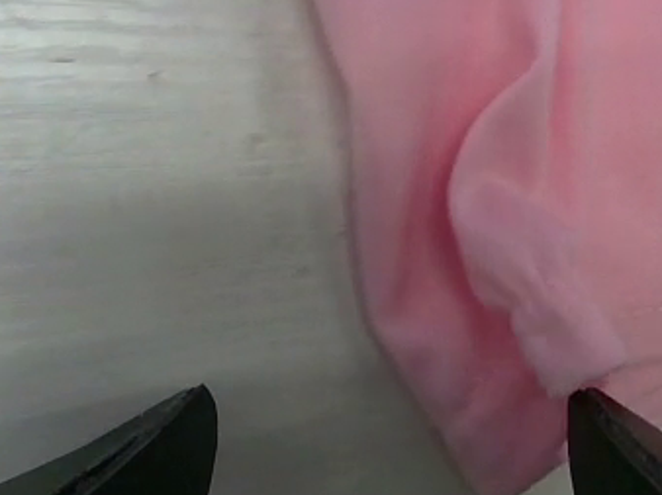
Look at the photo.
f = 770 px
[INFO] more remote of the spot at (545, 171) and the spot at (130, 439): The spot at (545, 171)
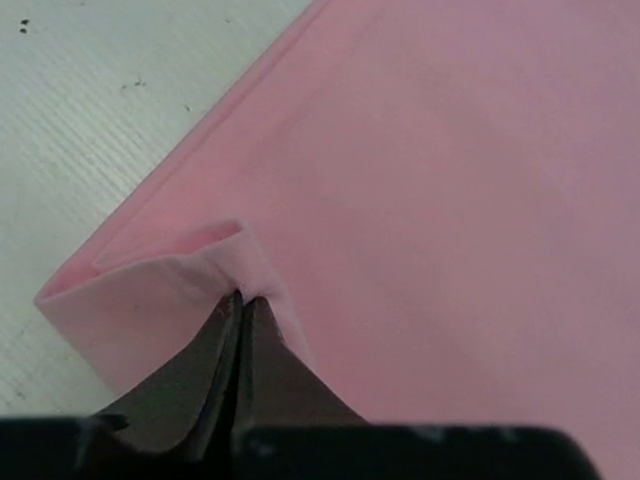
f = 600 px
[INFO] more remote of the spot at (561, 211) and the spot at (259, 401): The spot at (561, 211)
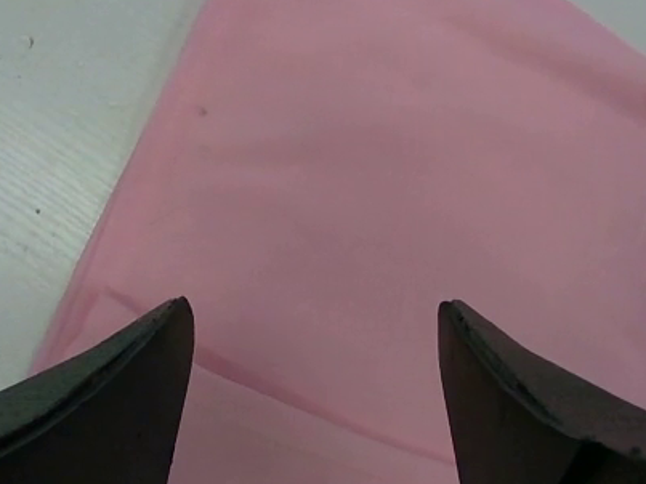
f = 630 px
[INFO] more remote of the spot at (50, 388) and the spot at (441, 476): The spot at (441, 476)
